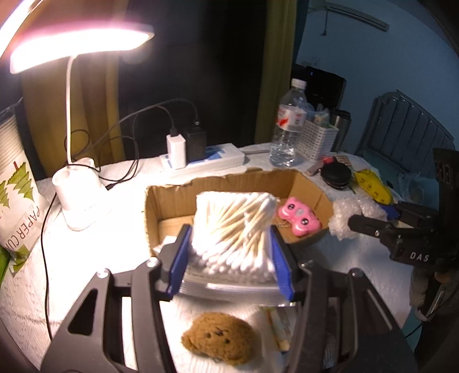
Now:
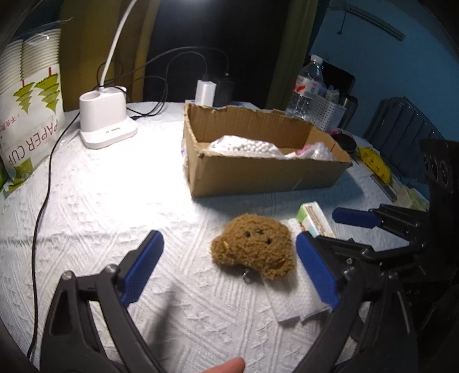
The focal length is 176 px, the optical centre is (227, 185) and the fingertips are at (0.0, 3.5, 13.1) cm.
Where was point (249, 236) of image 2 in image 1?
[210, 337]
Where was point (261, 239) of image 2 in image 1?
[219, 340]
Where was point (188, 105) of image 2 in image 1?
[150, 188]
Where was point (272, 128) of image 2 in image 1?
[249, 186]
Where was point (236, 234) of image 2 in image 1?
[198, 335]
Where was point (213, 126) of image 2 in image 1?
[181, 201]
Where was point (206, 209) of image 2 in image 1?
[178, 299]
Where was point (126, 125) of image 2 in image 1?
[101, 201]
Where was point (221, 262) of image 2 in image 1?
[190, 351]
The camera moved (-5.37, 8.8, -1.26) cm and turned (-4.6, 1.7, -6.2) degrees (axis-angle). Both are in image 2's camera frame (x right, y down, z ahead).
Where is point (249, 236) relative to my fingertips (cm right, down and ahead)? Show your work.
In image 1: (210, 337)
Lens distortion: too large to triangulate
Estimated depth ≈ 14.3 cm
Right of the camera ≈ 1.8 cm
Down from the camera ≈ 4.3 cm
Offset = (right, down, depth) - fingertips = (1.8, 4.3, 14.3) - (0.0, 3.5, 13.1) = (1.8, 0.8, 1.2) cm
If I closed now, would that point be between the fingertips? maybe
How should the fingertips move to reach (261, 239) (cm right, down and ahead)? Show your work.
In image 1: (219, 340)
Lens distortion: too large to triangulate
Estimated depth ≈ 14.0 cm
Right of the camera ≈ 2.8 cm
Down from the camera ≈ 4.5 cm
Offset = (right, down, depth) - fingertips = (2.8, 4.5, 14.0) - (0.0, 3.5, 13.1) = (2.8, 1.0, 0.9) cm
If I closed now, would that point be between the fingertips? maybe
